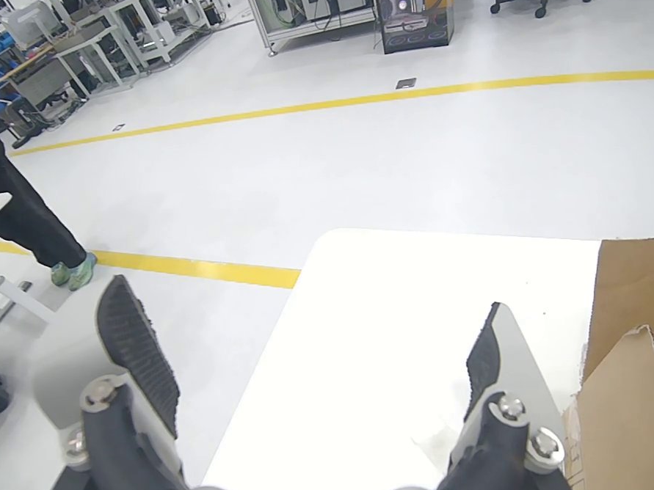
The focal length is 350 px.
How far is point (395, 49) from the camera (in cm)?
245.1
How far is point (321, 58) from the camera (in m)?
2.795
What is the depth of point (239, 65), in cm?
325.3
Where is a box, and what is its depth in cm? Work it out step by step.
Position in the image: (415, 5)
Endpoints: (378, 15), (452, 4)
Apparent size = sqrt((452 - 378)^2 + (15 - 4)^2) = 75 px
True size ≈ 48.6 cm
Depth = focal length * true size / apparent size = 350 * 48.6 / 75 = 226.8 cm
